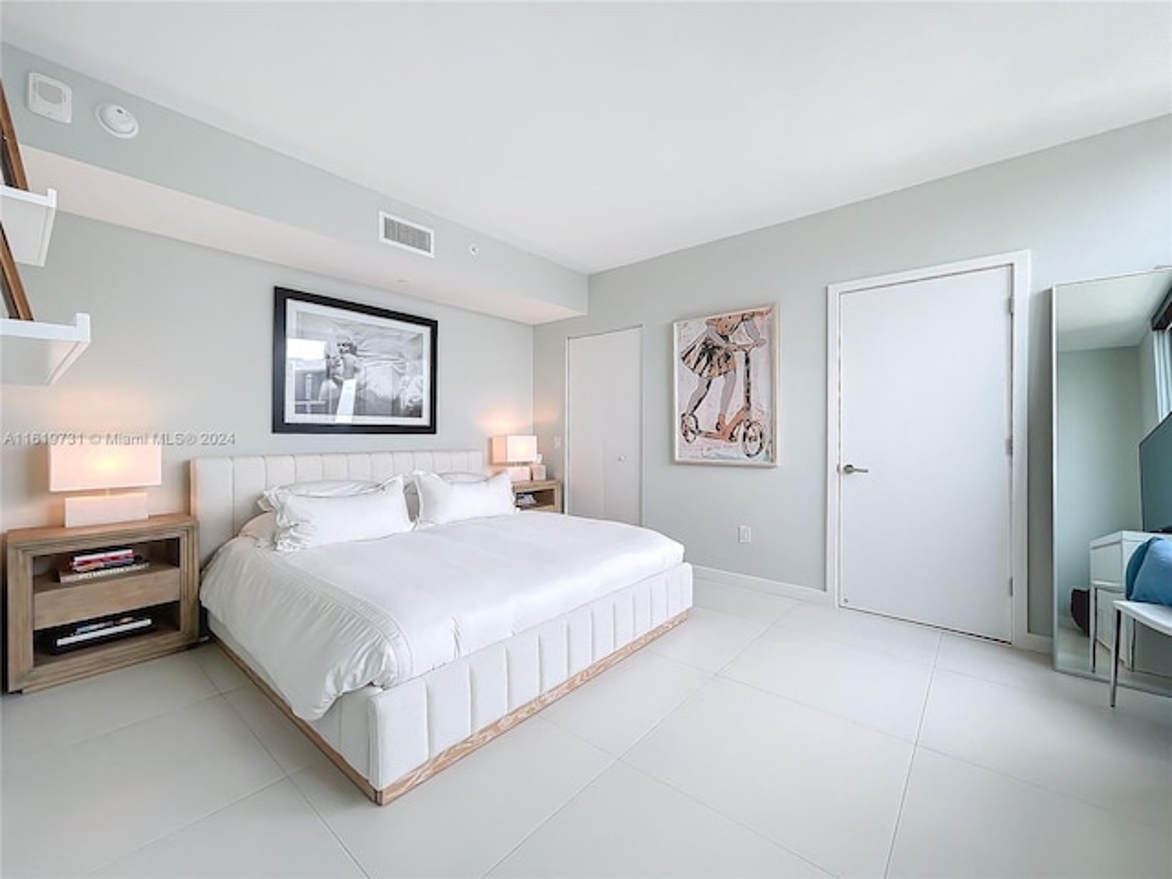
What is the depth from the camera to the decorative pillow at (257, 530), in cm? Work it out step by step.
Edges: (238, 532), (275, 532)
Physical size across the view ≈ 20.7 cm
Apparent size = 275 - 238 = 37 px
Focal length ≈ 480 px
Depth = focal length * physical size / apparent size = 480 * 20.7 / 37 = 268.5 cm
